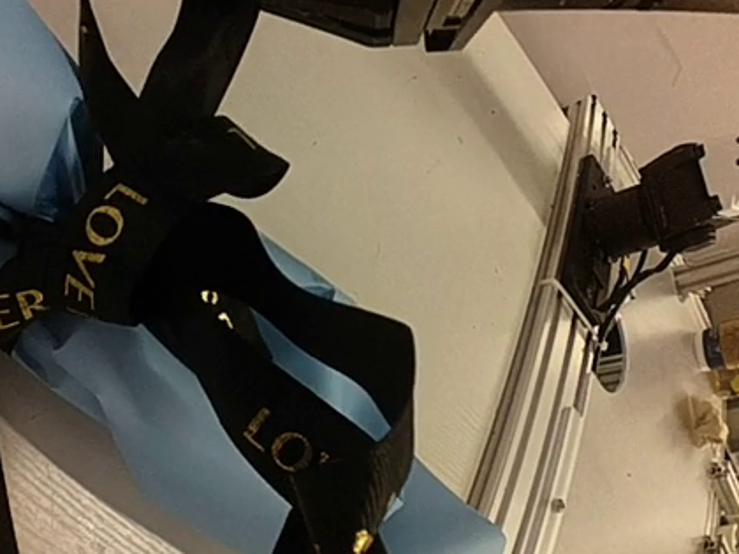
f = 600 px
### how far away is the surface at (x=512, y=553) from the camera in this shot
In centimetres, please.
37.5 centimetres

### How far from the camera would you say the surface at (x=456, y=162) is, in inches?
17.8 inches

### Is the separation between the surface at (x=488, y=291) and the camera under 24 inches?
Yes

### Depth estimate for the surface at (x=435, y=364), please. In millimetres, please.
376 millimetres

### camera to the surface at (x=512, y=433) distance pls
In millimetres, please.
404 millimetres

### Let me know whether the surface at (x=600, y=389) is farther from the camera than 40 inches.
No

